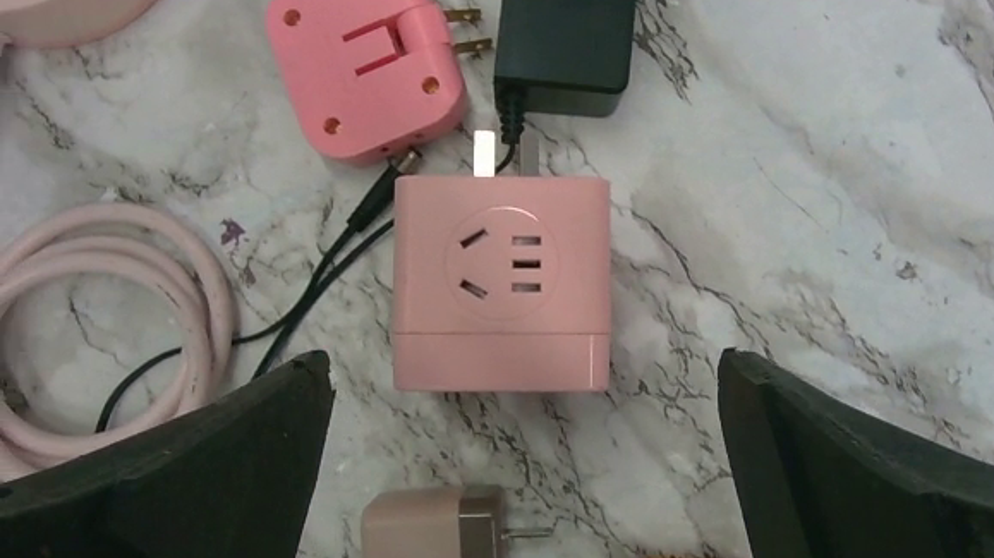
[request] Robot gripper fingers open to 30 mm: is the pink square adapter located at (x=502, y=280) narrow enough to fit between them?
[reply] Nope
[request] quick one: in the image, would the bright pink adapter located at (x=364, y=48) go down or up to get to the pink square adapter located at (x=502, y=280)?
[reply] Down
